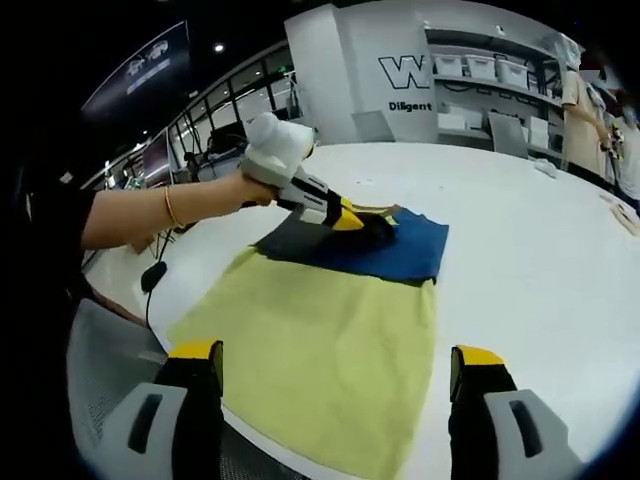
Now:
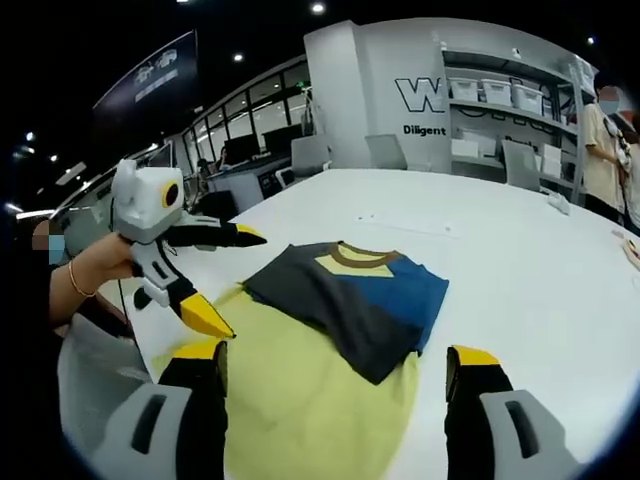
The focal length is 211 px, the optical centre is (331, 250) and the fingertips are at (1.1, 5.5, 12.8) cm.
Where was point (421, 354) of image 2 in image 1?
[436, 282]
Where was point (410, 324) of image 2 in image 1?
[420, 261]
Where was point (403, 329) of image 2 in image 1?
[414, 265]
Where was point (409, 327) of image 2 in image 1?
[419, 263]
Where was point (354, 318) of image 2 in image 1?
[368, 259]
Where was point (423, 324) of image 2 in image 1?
[431, 259]
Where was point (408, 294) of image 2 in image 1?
[413, 238]
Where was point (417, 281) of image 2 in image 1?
[420, 227]
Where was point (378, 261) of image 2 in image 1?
[382, 214]
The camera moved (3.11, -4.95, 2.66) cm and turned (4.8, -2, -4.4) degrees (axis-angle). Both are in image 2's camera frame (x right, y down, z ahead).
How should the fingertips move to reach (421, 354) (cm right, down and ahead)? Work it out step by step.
Same point in image 1: (436, 282)
Lens distortion: too large to triangulate
Depth by eye ≈ 20.7 cm
Right of the camera ≈ 10.4 cm
Down from the camera ≈ 12.1 cm
Offset = (right, down, depth) - fingertips = (10.4, 12.1, 20.7) - (1.1, 5.5, 12.8) = (9.3, 6.6, 7.9) cm
Is that point where the fingertips would close? no
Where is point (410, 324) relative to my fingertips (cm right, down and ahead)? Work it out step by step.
Same point in image 1: (420, 261)
Lens distortion: too large to triangulate
Depth by eye ≈ 24.9 cm
Right of the camera ≈ 10.2 cm
Down from the camera ≈ 9.7 cm
Offset = (right, down, depth) - fingertips = (10.2, 9.7, 24.9) - (1.1, 5.5, 12.8) = (9.1, 4.2, 12.1) cm
Is that point where the fingertips would close? no
